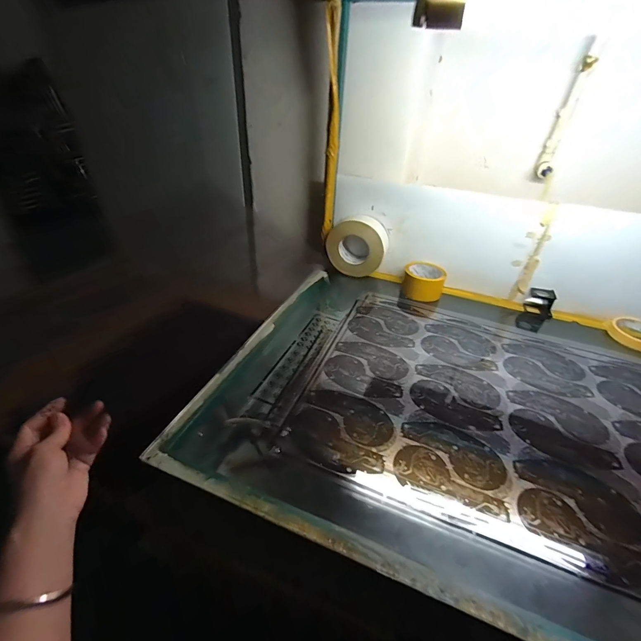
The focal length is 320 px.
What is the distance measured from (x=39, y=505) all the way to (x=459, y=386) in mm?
550

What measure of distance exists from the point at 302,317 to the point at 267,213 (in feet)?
1.039

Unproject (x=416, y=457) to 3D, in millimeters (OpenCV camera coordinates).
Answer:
(125, 180, 424)

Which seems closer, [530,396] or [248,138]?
[530,396]

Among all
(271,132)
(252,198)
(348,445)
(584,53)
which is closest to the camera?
(348,445)

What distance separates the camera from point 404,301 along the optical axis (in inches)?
29.75

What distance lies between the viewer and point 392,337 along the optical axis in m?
0.636

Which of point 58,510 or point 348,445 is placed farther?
point 348,445

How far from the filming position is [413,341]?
2.053 feet

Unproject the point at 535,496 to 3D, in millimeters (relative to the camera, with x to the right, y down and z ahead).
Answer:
(261, 214, 392)

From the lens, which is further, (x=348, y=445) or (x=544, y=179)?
(x=544, y=179)

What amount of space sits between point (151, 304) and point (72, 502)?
1.185 meters

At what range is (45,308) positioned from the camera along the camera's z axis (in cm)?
112.1

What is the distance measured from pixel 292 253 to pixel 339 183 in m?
0.239

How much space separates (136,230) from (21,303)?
492 millimetres

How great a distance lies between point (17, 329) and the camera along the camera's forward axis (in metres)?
1.027

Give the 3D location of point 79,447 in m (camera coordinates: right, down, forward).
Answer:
(-0.281, 0.149, 0.377)

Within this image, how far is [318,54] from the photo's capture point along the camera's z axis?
706 mm

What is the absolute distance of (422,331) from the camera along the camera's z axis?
65.6 centimetres

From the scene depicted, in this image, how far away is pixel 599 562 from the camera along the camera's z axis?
0.339 metres

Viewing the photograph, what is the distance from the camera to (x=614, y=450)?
0.450 m

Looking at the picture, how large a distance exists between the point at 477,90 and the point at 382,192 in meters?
0.316

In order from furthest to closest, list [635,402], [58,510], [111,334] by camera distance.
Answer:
[111,334]
[635,402]
[58,510]
